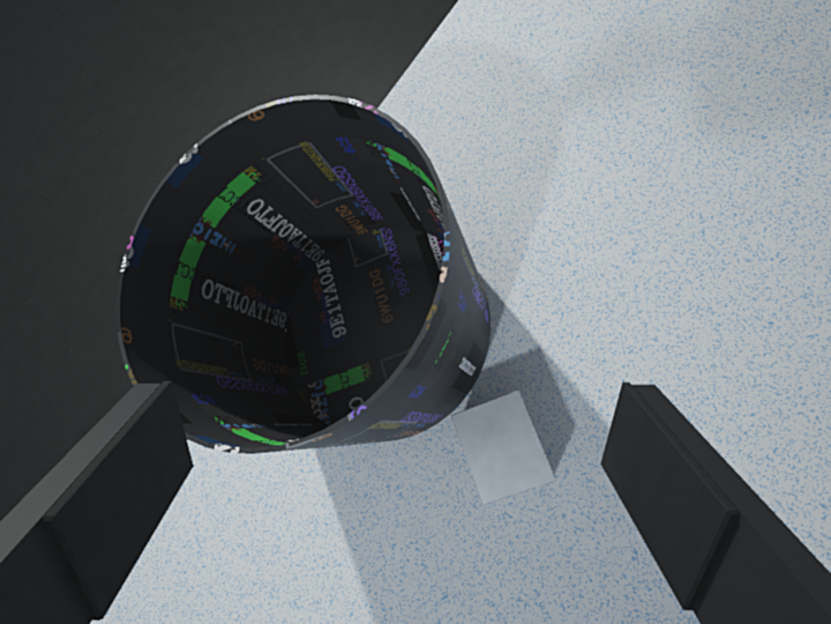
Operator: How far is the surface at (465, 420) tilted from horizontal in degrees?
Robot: 0
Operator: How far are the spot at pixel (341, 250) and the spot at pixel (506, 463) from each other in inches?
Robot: 9.7
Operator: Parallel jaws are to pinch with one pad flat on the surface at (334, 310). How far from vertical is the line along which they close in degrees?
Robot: 0
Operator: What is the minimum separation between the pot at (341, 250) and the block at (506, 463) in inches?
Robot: 0.3
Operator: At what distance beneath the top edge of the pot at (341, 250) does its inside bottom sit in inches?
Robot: 6.7
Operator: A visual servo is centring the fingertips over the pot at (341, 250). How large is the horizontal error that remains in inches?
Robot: 5.4
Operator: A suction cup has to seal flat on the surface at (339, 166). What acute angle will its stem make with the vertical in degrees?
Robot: 90
